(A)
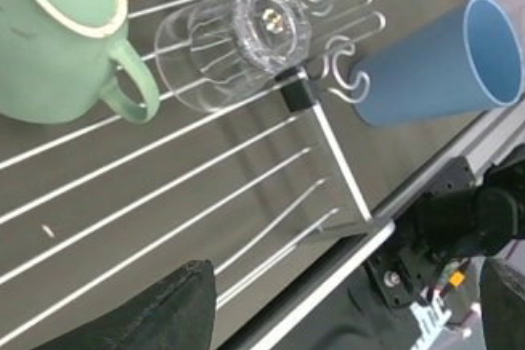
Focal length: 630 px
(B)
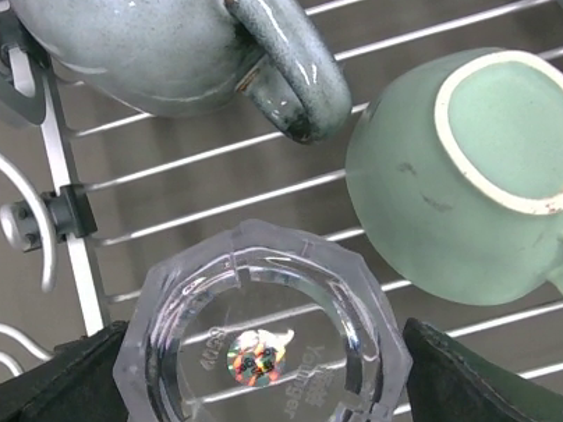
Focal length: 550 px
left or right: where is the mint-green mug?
right

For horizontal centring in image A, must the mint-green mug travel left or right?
right

